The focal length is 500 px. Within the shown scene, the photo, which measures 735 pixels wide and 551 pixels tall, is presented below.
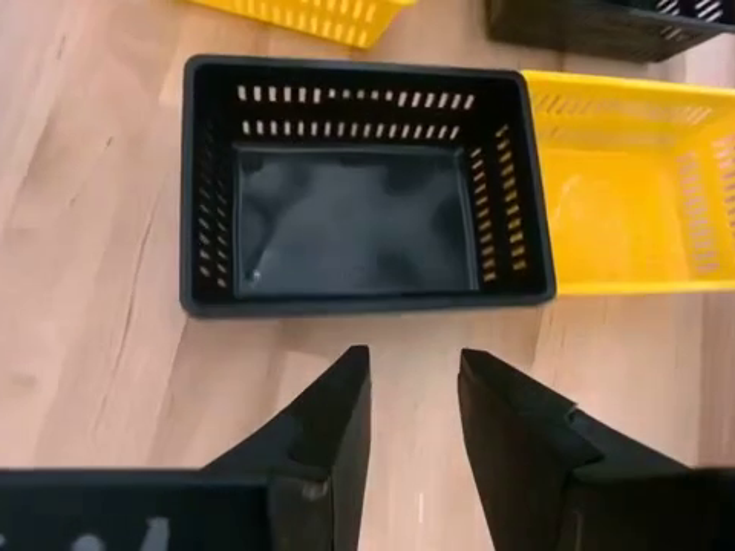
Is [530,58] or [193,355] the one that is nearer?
[193,355]

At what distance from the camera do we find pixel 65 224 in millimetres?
238

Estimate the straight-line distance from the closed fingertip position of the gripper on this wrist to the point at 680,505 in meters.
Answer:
0.069

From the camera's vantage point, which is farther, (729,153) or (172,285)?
(729,153)

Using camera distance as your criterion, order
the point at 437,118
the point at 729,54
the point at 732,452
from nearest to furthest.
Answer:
1. the point at 437,118
2. the point at 732,452
3. the point at 729,54

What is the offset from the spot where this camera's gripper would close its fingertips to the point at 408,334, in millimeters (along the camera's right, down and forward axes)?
(10, 12, 154)

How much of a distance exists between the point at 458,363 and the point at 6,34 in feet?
0.940

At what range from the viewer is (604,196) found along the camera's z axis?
30.8 cm

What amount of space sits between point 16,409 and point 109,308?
5.7cm

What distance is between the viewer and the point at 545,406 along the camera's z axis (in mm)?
75

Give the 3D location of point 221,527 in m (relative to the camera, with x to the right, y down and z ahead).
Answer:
(-0.010, 0.018, 0.035)

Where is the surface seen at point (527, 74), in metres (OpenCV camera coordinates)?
(0.080, -0.100, 0.245)

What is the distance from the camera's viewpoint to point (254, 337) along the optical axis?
0.246 metres

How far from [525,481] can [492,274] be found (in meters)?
0.192

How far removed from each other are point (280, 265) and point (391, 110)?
3.75 inches

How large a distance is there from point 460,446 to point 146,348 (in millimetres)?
164

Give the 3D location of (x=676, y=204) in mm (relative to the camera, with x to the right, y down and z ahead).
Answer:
(200, -46, 315)

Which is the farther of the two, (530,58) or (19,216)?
(530,58)

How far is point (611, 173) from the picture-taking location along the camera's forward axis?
0.313m

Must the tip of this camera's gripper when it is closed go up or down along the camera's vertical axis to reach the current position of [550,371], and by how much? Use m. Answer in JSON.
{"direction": "down", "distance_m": 0.035}

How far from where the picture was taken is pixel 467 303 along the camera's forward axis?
0.218 m

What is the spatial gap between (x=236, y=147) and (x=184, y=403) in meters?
0.130

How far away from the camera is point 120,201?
246 millimetres

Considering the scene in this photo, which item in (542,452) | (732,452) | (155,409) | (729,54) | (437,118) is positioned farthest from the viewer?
(729,54)

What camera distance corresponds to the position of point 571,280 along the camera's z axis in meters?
0.289

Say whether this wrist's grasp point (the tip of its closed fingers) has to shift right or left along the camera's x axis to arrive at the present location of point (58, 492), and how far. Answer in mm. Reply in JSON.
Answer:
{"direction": "left", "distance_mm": 34}

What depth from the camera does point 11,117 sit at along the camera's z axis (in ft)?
0.796
